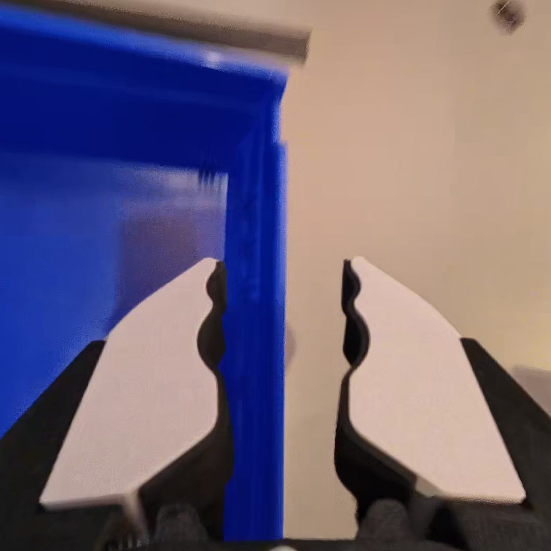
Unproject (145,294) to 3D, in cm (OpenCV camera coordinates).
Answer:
(-8.0, 1.3, 25.7)

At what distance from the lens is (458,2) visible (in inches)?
14.69

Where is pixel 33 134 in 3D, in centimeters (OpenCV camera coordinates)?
(-13.4, -7.8, 23.6)

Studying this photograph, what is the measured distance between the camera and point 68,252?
9.85 inches

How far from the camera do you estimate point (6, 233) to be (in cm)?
24.4

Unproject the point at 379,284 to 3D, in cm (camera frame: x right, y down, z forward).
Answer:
(2.9, 0.3, 11.3)

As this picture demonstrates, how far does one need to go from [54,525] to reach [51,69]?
0.192 meters

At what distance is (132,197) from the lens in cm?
26.4

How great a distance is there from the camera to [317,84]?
12.14 inches

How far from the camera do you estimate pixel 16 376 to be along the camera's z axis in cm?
23.4

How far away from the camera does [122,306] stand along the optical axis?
253 mm

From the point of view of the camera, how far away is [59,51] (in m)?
0.176

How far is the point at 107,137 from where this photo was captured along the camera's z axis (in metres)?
0.237
